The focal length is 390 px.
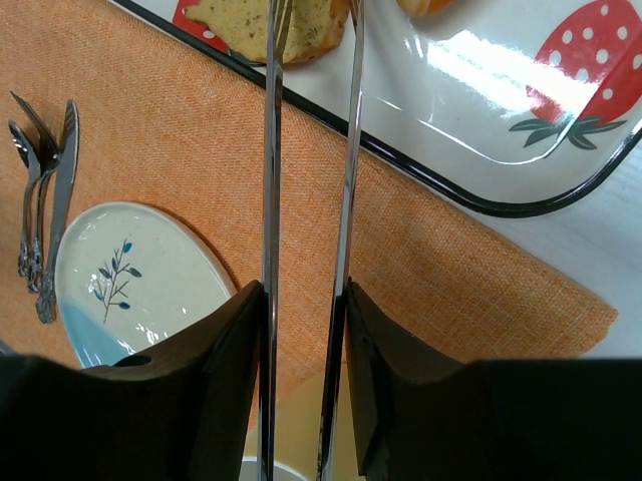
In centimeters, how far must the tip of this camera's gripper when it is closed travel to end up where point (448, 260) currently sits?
8.6

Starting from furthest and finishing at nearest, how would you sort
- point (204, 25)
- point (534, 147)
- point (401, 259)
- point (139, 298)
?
point (139, 298) > point (204, 25) > point (401, 259) > point (534, 147)

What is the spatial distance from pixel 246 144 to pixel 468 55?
12.9 centimetres

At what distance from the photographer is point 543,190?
0.180 metres

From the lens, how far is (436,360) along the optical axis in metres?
0.077

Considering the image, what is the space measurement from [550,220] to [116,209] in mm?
290

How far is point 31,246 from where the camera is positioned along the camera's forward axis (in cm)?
37.3

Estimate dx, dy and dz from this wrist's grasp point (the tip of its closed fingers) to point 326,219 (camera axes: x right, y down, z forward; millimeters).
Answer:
(9, -32, 77)

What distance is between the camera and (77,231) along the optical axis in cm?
32.4

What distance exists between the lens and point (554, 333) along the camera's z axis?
182 millimetres

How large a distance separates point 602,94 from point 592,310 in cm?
9.3

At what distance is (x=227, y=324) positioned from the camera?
0.099m

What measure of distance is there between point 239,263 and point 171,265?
59 mm

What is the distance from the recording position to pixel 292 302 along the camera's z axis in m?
0.258

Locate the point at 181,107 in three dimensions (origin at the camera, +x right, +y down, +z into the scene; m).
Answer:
(-0.089, -0.088, 0.249)

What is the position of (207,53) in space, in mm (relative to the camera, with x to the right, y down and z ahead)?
(-67, -114, 230)

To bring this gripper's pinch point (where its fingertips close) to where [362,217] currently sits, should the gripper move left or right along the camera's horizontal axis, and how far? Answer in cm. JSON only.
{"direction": "right", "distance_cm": 2.9}

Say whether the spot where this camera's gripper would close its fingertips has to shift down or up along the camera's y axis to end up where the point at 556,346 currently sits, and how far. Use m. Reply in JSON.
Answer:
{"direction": "down", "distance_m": 0.030}

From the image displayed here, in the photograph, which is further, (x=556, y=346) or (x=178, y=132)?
(x=178, y=132)

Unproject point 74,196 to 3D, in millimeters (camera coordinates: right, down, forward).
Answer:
(-208, -42, 328)

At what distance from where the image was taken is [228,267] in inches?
10.79

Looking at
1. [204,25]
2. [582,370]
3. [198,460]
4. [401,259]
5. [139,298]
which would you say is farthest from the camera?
[139,298]

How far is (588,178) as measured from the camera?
17.0cm

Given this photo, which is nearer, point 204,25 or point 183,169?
point 204,25

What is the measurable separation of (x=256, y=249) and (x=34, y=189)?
0.237m

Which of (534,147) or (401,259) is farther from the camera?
(401,259)

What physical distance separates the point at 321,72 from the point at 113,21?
0.486 ft
